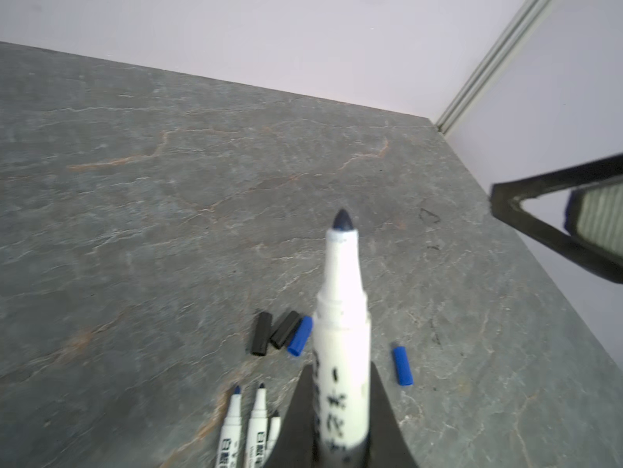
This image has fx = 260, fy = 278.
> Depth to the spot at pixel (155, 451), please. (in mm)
~191 mm
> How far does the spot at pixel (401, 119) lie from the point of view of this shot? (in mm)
~609 mm
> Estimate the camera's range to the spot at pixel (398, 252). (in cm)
~37.0 cm
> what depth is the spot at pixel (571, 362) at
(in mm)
~367 mm
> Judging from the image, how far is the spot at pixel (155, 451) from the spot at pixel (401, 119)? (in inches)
~25.9 in
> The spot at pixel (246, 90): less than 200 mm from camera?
nope
